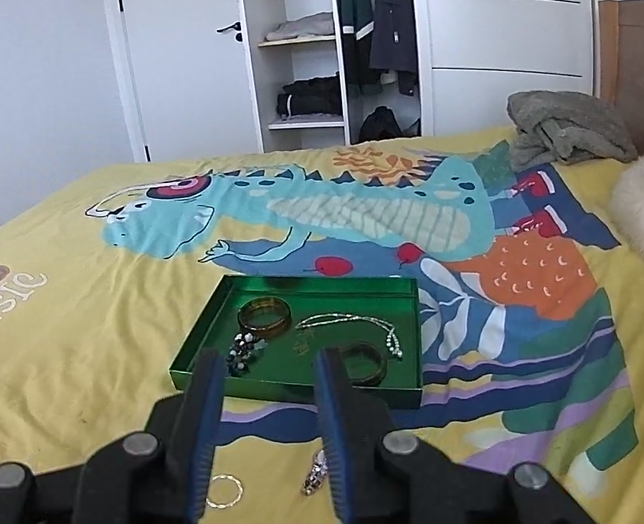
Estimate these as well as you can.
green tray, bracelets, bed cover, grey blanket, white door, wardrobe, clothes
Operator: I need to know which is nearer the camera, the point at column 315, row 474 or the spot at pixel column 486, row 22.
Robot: The point at column 315, row 474
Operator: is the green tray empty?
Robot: no, there's jewelry in it
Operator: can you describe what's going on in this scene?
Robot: a black gripper is reaching over a bed with a yellow cover that has a blue cartoon crocodile on it. a shiny green tray on the bed holds some jewelry, and a couple more pieces lie on the cover in front of it. behind the bed there's a white door and an open wardrobe with clothes inside.
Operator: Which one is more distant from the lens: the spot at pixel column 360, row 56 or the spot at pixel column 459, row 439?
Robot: The spot at pixel column 360, row 56
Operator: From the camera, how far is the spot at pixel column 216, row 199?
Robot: 106.0 cm
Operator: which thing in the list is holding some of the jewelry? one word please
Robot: tray
